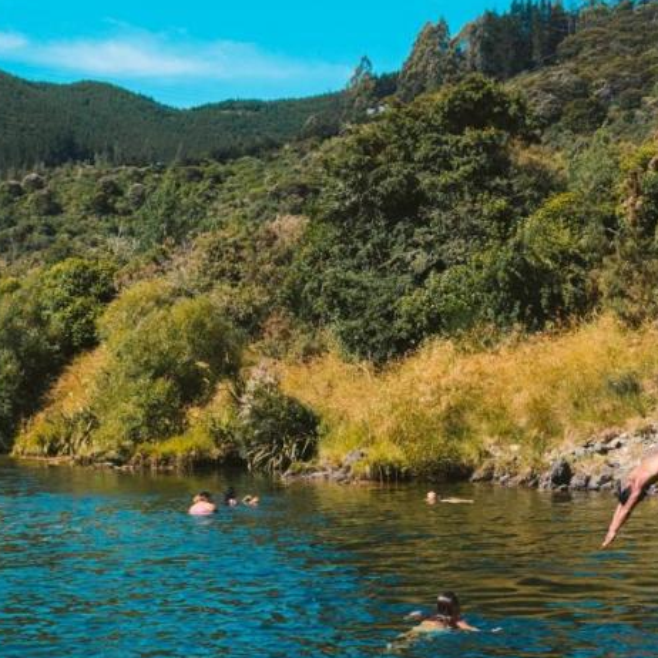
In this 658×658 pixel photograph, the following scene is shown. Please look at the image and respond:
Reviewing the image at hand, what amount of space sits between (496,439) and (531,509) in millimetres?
7582

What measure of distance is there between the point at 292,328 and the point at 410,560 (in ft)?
113

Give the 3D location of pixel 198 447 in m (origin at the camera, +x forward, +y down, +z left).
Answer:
(44.86, 4.58, 5.00)

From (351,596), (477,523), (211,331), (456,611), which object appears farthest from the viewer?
(211,331)

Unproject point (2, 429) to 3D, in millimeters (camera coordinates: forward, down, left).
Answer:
(59525, 5100, 16401)

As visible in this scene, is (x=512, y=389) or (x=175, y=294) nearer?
(x=512, y=389)

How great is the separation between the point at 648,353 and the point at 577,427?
3.28 metres

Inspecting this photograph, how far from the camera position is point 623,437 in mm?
33221

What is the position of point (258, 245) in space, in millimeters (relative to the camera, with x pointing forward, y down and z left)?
(64286, -4503, 3805)

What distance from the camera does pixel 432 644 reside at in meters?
15.5

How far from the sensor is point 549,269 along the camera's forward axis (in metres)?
42.6

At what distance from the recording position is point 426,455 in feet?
120

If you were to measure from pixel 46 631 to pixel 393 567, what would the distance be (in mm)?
6990

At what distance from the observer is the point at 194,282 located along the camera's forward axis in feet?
202

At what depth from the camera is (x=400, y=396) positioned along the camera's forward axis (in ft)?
123

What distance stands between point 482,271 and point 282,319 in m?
15.1

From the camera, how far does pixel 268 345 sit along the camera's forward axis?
53.5 meters

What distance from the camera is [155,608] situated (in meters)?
18.8

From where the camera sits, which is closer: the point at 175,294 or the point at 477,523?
the point at 477,523

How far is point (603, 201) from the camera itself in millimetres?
43776

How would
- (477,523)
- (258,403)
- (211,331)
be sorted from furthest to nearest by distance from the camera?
(211,331)
(258,403)
(477,523)

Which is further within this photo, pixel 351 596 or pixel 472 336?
pixel 472 336

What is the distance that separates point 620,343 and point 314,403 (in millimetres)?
11519
